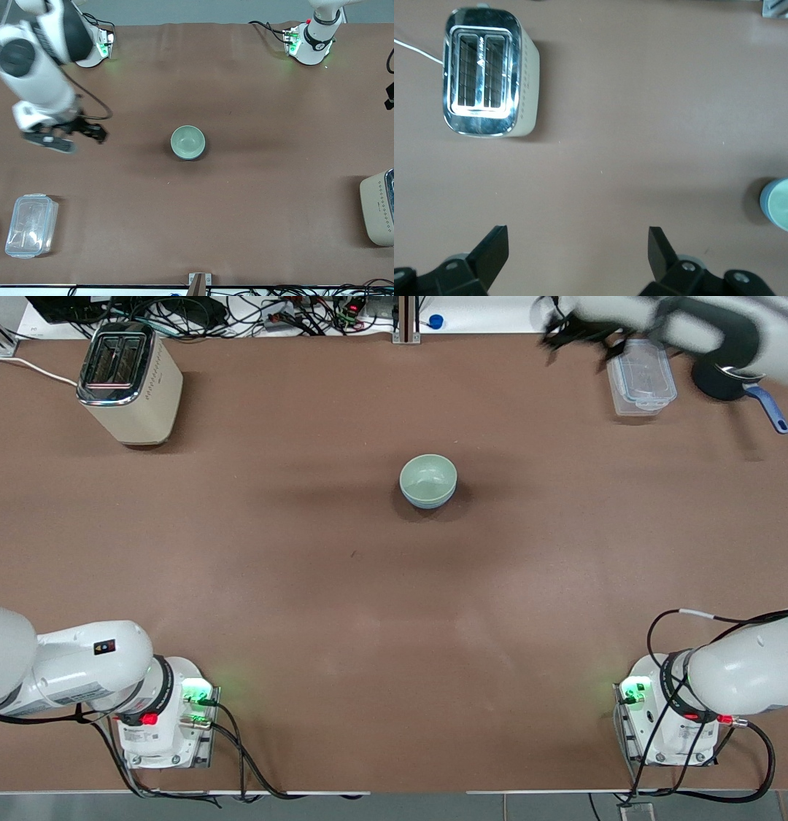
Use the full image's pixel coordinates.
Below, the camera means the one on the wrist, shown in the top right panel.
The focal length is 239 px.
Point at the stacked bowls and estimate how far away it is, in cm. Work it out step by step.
Pixel: (778, 204)
Opposite edges: (773, 180), (773, 223)
Size in the image = 223 − 180 = 43 px
Actual size ≈ 11.0 cm
Depth = focal length × actual size / size in the image = 239 × 11.0 / 43 = 61.1 cm
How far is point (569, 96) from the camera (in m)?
0.637
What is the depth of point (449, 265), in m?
0.106
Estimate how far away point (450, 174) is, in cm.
64.9
